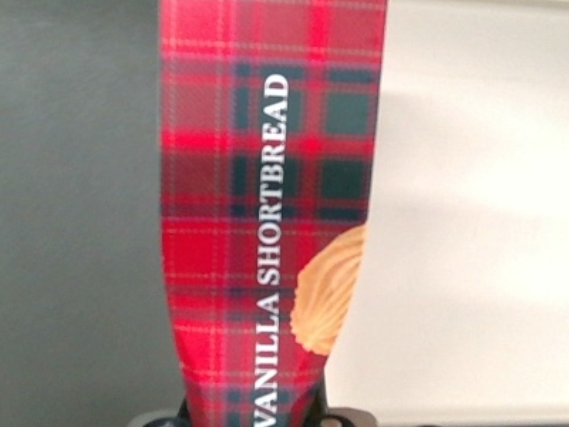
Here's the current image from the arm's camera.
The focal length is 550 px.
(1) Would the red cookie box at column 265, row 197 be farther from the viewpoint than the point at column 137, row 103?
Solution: no
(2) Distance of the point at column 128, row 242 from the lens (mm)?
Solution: Roughly 322 millimetres.
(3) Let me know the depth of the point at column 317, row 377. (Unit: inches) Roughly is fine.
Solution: 4 inches from the camera.
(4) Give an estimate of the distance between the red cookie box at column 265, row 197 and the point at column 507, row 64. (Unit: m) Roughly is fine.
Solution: Around 0.28 metres, point to point.
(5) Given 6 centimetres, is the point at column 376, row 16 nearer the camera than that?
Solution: no
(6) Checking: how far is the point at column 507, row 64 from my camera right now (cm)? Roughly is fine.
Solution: The depth is 32 centimetres.
